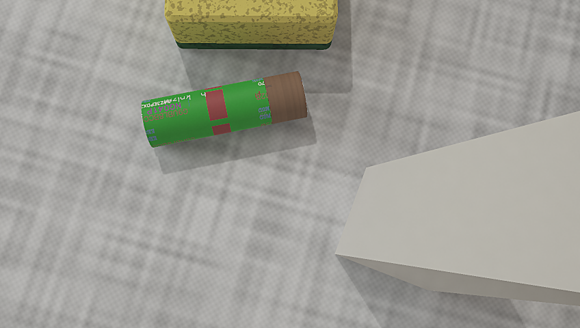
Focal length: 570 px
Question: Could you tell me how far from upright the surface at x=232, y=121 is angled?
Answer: approx. 40 degrees

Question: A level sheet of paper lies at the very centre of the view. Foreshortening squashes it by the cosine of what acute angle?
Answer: approx. 11 degrees

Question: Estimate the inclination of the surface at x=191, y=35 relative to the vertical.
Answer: approx. 0 degrees

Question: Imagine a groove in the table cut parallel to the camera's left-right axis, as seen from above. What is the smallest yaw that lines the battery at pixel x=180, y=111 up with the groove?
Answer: approx. 12 degrees

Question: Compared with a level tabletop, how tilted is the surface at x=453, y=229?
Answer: approx. 77 degrees

